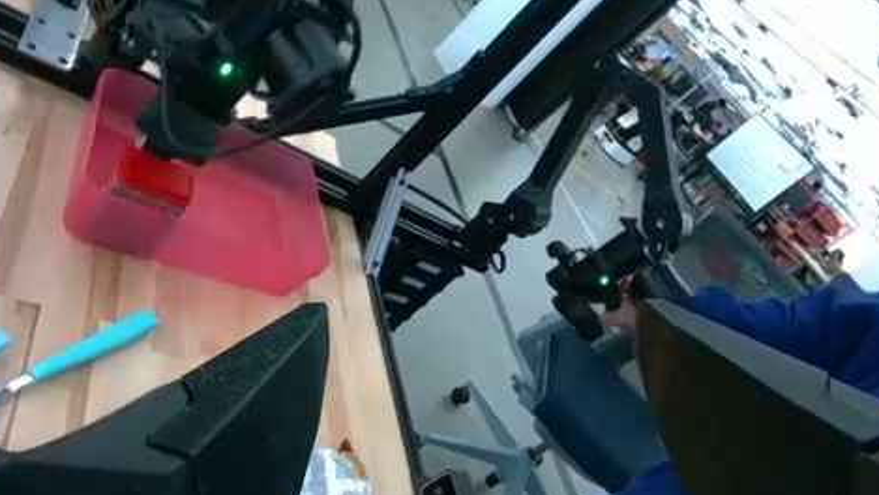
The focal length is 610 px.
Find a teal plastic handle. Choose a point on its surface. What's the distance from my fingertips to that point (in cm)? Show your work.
Where the fingertips would meet: pixel (487, 326), depth ≈ 11.0 cm
Teal plastic handle: pixel (111, 338), depth ≈ 48.0 cm
Forward = object depth - fingertip depth = 48.0 - 11.0 = 37.0 cm
Right of the fingertips ≈ -26.4 cm
Down from the fingertips ≈ 7.5 cm
Distance = sqrt(forward^2 + right^2 + down^2) = sqrt(37.0^2 + (-26.4)^2 + 7.5^2) = 46.1 cm
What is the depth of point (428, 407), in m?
2.084
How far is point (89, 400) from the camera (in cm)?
44.7
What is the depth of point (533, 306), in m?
3.247
